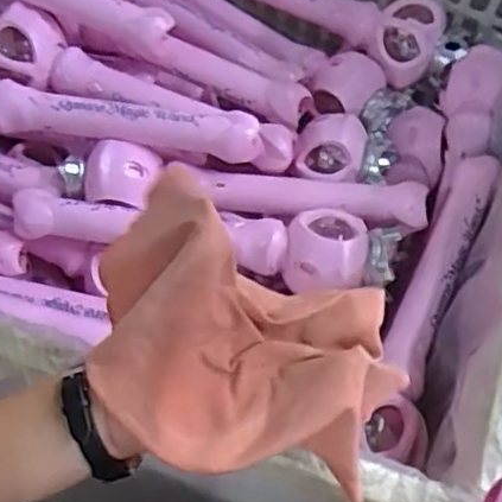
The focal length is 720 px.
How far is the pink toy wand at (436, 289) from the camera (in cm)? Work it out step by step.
Endpoints: (467, 157), (387, 459)
True size ≈ 28.0 cm
Apparent size = √((467 - 387)² + (459 - 157)²) = 312 px
Distance from the camera = focal length × true size / apparent size = 720 × 28.0 / 312 = 64.6 cm
